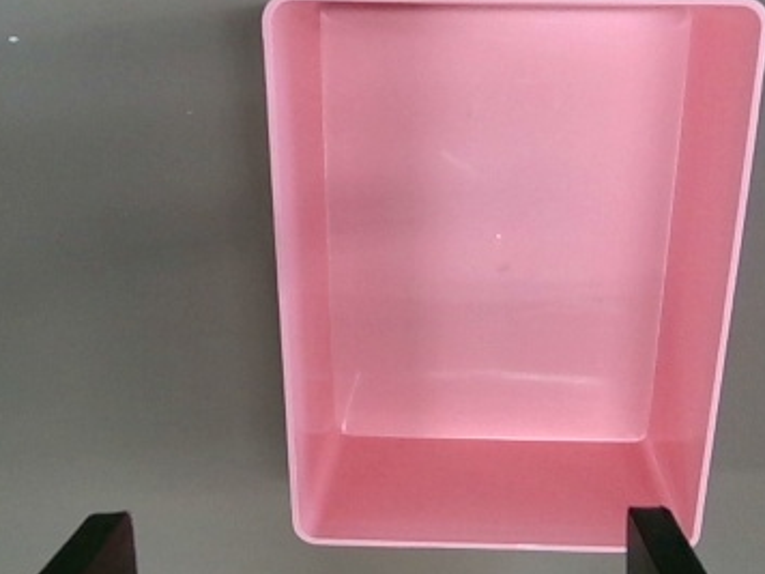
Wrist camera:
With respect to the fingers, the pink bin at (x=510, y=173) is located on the right.
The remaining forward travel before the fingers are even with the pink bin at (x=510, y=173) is 36.4 centimeters.
